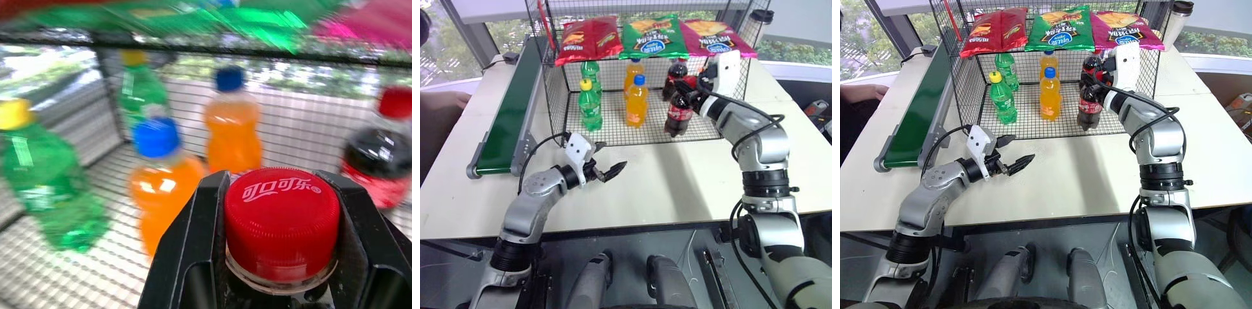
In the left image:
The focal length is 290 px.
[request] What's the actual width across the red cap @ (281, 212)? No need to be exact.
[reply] 3 centimeters
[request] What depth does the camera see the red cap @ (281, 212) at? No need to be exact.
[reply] 7 centimeters
